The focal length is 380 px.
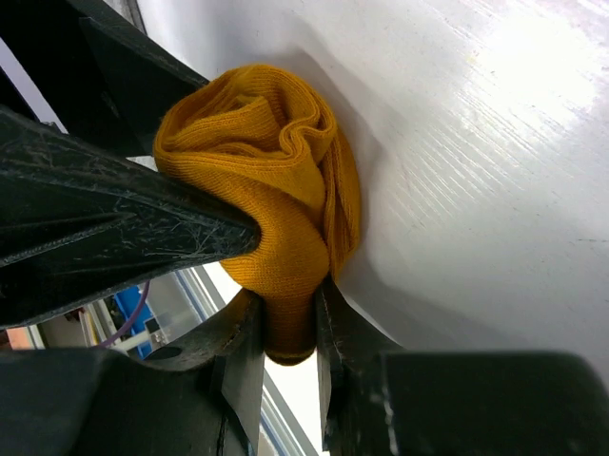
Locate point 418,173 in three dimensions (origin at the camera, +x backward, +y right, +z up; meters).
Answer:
(-0.093, 0.028, 0.014)

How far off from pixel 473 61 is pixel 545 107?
0.054 ft

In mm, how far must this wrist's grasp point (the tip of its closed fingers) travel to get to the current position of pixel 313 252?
33

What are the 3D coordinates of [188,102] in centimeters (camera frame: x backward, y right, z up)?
(-11.9, -3.7, 4.1)

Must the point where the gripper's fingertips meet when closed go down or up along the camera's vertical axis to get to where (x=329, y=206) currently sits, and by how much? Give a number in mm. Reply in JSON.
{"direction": "up", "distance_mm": 27}

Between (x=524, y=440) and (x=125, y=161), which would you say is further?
(x=125, y=161)

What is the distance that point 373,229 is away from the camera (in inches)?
4.54

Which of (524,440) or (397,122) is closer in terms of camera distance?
(524,440)

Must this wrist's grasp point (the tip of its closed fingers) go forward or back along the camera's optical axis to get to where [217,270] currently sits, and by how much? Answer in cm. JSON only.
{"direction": "forward", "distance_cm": 13.0}

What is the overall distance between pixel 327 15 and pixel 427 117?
3.9 cm

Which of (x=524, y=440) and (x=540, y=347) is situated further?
(x=540, y=347)

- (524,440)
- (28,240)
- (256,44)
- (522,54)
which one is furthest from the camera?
(256,44)

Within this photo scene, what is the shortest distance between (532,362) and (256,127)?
8.8 cm

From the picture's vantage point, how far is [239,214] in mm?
108

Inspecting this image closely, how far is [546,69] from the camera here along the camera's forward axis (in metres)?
0.063

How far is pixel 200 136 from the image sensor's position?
10.4 centimetres

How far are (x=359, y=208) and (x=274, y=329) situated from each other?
0.048m

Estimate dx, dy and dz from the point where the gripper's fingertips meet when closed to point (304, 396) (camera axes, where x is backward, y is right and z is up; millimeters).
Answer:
(-76, 4, -81)

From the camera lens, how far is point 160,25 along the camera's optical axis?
181 mm

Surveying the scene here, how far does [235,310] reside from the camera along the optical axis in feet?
0.337

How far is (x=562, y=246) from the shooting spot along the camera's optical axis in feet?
0.238

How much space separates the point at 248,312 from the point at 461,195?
6.2cm

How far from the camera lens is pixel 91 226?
0.091 m

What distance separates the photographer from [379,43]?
0.287ft

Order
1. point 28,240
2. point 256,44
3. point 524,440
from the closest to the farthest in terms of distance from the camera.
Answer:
point 524,440 → point 28,240 → point 256,44

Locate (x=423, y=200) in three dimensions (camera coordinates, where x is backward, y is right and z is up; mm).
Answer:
(-95, 30, 8)
